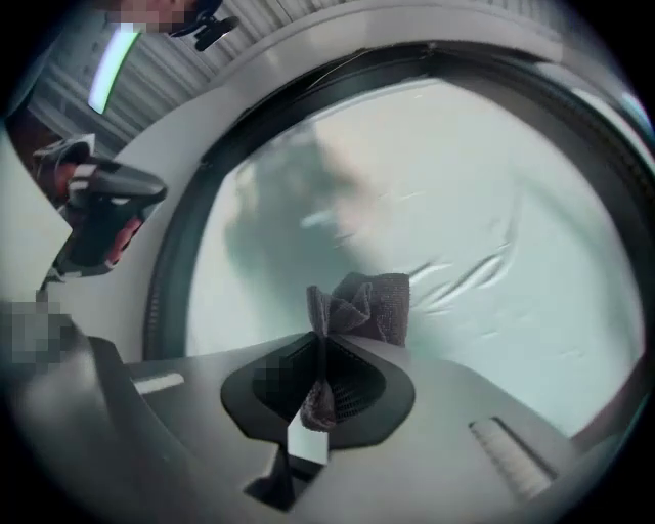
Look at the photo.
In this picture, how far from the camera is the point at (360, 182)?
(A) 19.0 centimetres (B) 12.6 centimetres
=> (A)
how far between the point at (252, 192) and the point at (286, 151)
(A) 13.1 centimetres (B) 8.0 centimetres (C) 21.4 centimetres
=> (A)
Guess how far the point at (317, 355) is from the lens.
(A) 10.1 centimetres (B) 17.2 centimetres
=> (A)
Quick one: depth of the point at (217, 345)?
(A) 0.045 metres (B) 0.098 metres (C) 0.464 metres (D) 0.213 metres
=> (D)
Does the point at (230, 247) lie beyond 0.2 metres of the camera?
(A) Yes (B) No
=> (A)
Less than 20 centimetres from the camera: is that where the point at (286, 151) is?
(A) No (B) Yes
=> (A)
